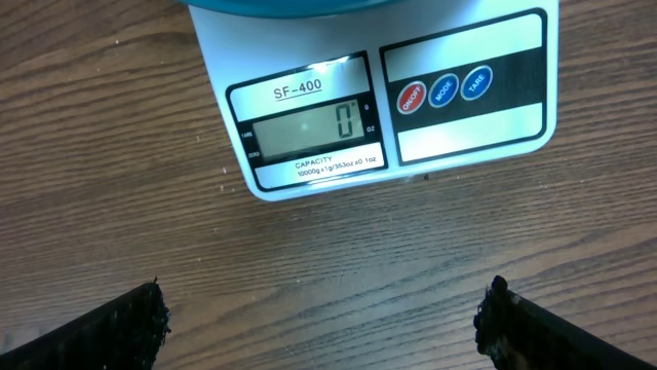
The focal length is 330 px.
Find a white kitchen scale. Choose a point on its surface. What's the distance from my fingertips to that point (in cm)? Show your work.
Where the fingertips would meet: at (326, 303), depth ≈ 9.5 cm
White kitchen scale: at (400, 88), depth ≈ 15.1 cm
Ahead = object depth − fingertip depth = 15.1 − 9.5 = 5.6 cm
Right of the fingertips ≈ 3.3 cm
Down from the fingertips ≈ -7.8 cm
Total distance = √(ahead² + right² + down²) = √(5.6² + 3.3² + (-7.8)²) = 10.2 cm
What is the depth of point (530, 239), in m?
0.184
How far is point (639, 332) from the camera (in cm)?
19.2
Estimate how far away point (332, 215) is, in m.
0.192
